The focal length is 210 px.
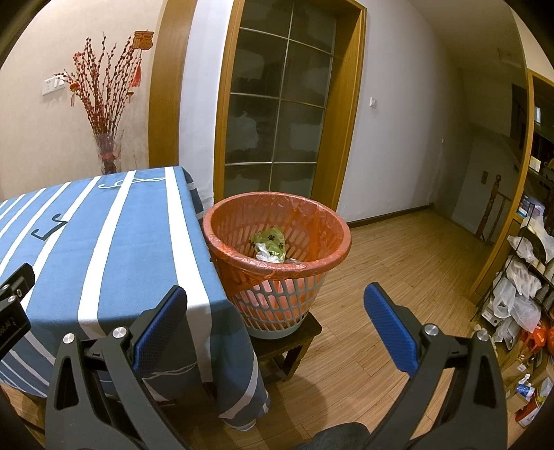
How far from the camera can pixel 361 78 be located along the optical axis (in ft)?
4.206

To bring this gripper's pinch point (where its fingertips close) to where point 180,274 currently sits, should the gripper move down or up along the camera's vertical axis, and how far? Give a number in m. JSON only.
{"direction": "down", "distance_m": 0.022}

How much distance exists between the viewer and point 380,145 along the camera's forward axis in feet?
5.632

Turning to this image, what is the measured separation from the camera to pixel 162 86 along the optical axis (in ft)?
2.475

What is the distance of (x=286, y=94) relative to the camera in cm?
137.9

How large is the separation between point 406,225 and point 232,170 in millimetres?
2165

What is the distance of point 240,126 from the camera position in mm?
1355

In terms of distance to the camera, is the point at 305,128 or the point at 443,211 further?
the point at 443,211

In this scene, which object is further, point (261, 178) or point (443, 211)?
point (443, 211)

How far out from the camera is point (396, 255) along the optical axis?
5.624ft

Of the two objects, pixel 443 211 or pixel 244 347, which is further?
pixel 443 211

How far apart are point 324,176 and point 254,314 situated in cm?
153.0

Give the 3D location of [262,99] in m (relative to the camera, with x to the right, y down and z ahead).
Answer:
(-0.099, -0.888, 1.320)

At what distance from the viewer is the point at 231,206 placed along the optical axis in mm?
467

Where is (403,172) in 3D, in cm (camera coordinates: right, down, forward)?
(147.1, -61.0, 212.6)

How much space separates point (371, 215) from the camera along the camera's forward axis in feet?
7.039

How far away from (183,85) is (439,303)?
85.12 inches

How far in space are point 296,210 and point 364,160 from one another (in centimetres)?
148.5

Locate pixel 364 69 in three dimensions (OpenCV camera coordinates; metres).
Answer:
(0.690, -1.230, 1.245)

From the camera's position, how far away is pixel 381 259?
1632mm

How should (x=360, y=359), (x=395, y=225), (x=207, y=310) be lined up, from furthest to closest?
(x=395, y=225) → (x=360, y=359) → (x=207, y=310)

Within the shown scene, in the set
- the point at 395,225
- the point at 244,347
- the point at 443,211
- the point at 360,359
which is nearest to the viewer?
the point at 244,347

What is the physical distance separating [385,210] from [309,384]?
2071mm

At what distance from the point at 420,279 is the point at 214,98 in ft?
6.341

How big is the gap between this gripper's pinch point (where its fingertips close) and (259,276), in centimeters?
16.4

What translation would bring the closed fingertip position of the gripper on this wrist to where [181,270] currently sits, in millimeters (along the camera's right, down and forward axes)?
(-118, 18, 111)

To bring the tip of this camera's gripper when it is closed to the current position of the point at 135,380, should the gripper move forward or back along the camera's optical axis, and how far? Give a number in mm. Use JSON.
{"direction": "back", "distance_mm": 90}
